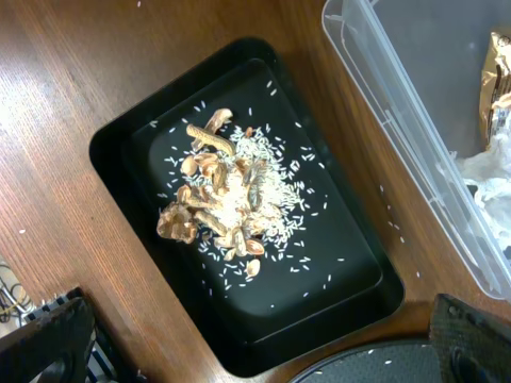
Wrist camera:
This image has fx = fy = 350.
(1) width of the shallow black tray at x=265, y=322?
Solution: 7.6 in
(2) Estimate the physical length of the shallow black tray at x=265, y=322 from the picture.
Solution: 11.1 in
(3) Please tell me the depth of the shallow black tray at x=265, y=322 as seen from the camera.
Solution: 14.3 in
